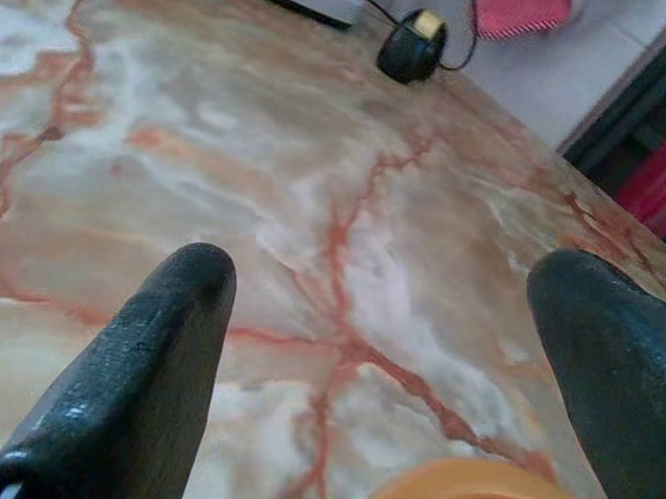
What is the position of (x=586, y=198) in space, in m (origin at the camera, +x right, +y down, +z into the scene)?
(0.307, -0.062, 0.558)

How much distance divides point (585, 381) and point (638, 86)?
80.7cm

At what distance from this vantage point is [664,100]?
699 mm

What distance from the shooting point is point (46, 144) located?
22.6 centimetres

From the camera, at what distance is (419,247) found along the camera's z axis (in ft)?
1.018

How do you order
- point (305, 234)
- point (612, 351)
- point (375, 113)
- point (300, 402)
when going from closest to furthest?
point (612, 351) → point (300, 402) → point (305, 234) → point (375, 113)

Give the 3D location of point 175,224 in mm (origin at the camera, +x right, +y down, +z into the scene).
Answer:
(-74, -12, 227)

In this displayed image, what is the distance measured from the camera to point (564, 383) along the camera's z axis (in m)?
0.087

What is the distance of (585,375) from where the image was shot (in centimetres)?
7.9

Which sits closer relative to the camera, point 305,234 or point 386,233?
point 305,234

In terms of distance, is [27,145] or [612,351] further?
[27,145]

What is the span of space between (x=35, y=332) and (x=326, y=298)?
12.3 cm

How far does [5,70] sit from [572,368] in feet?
0.955

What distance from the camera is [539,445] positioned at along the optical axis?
0.759 ft

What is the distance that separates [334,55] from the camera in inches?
19.39

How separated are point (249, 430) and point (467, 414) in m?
0.110

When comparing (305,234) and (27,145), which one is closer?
(27,145)

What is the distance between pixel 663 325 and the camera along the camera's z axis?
6.8 centimetres

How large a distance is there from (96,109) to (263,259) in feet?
0.410

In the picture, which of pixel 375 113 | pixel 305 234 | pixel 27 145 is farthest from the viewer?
pixel 375 113

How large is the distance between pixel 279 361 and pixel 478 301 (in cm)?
15.3

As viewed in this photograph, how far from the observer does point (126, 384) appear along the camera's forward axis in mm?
61

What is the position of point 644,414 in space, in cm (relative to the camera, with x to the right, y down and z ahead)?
(4.4, 2.3, 6.4)
